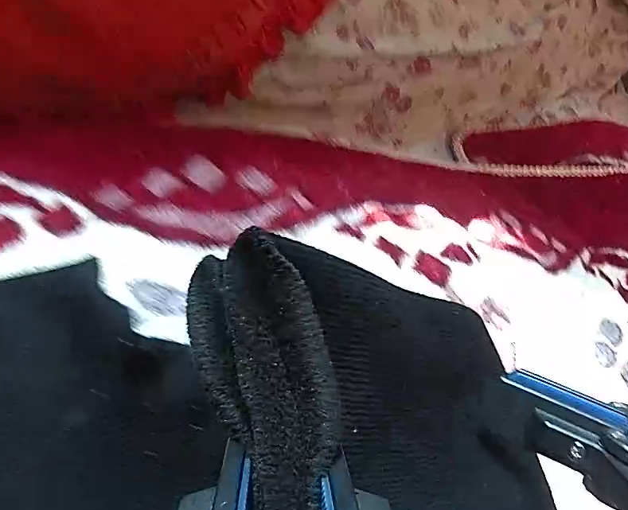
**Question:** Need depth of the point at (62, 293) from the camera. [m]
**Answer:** 0.147 m

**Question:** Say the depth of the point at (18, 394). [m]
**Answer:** 0.122 m

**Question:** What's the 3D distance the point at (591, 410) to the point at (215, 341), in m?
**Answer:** 0.124 m

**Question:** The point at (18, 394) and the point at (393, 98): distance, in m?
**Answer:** 0.482 m

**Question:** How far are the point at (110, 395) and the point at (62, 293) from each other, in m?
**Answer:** 0.039 m

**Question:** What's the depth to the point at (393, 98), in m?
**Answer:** 0.518 m

